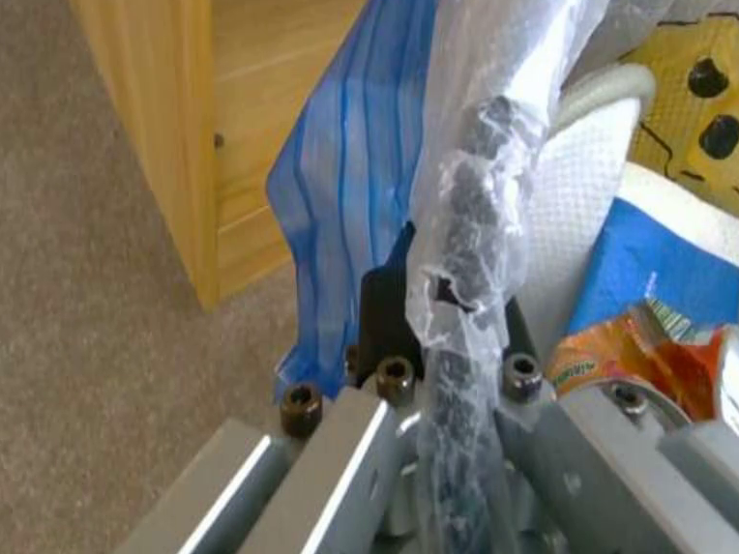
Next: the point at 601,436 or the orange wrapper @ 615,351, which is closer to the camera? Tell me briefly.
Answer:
Should be the point at 601,436.
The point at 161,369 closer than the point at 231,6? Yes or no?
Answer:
Yes.
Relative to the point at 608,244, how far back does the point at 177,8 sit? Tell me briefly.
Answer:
Estimated 8.8 cm.
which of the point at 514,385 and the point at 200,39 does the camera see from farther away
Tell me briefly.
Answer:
The point at 200,39, I'd say.
